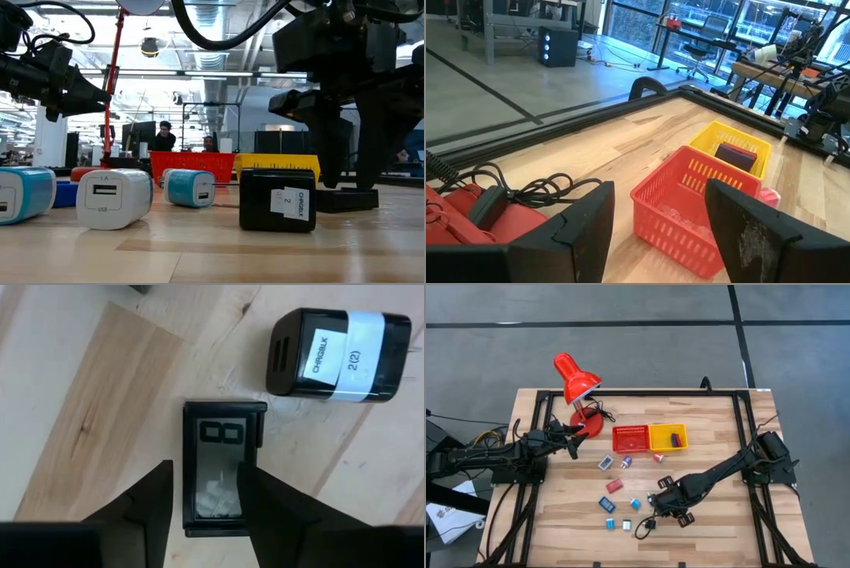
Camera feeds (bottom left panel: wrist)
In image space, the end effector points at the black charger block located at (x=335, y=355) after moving up.
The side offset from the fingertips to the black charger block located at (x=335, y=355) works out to four centimetres to the right.
